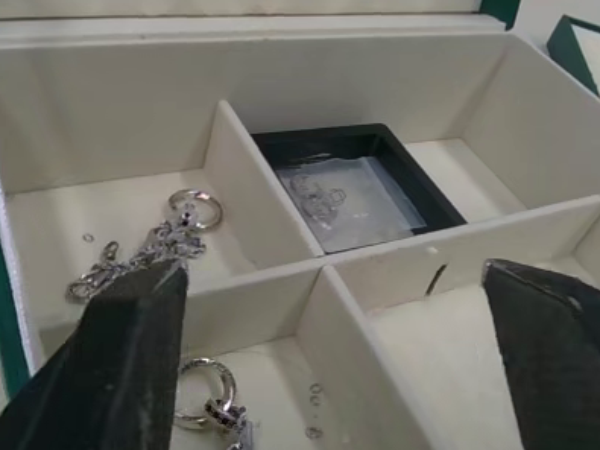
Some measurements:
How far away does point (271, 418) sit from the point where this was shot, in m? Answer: 0.166 meters.
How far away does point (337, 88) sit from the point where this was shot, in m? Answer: 0.232 meters.
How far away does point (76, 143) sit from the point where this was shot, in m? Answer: 0.192 meters.
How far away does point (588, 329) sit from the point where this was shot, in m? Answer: 0.069 meters.
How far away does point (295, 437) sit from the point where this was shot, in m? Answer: 0.164 meters.
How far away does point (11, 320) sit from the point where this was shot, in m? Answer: 0.109 meters.
